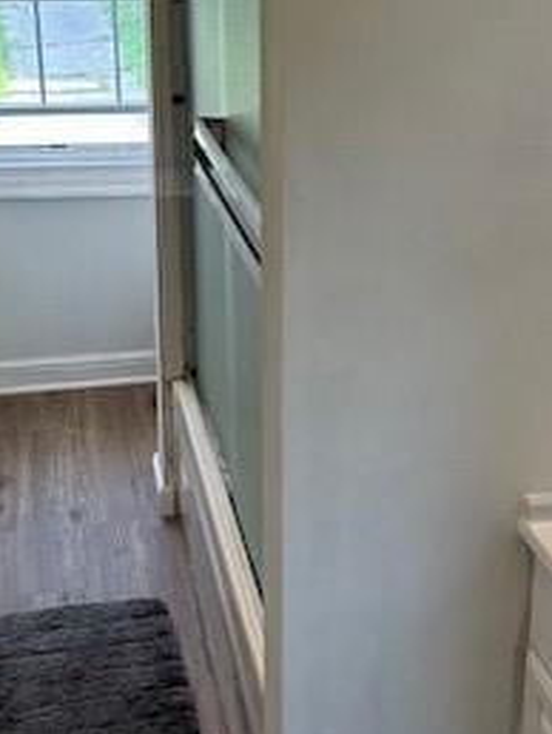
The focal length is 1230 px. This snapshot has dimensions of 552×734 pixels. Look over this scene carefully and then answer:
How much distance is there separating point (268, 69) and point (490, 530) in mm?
641

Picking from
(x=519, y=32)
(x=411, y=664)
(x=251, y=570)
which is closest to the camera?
(x=519, y=32)

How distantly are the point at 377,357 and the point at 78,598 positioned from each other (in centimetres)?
176

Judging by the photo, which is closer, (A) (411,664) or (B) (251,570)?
(A) (411,664)

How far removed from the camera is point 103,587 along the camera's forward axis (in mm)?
3055

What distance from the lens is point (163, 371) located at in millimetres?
3283

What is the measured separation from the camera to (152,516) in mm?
3422

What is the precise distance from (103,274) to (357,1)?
2989 millimetres

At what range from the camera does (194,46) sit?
2.82 metres

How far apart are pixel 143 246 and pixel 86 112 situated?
1.61 ft

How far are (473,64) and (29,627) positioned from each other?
77.0 inches

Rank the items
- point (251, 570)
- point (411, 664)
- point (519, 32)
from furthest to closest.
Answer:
point (251, 570), point (411, 664), point (519, 32)

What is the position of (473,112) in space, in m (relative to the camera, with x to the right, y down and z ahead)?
(0.22, -0.29, 1.38)

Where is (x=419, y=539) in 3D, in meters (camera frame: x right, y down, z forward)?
(0.18, 0.22, 1.55)

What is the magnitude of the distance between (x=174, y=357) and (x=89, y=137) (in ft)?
4.17

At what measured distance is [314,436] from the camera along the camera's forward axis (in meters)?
1.48

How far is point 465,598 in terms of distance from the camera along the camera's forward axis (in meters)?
1.59

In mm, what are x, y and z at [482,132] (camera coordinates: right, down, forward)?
(234, -266, 1393)

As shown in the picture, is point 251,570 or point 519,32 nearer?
point 519,32

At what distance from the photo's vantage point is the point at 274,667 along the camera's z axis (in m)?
1.59

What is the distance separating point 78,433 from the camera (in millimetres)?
3964

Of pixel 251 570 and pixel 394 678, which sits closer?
pixel 394 678

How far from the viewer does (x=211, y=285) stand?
279cm
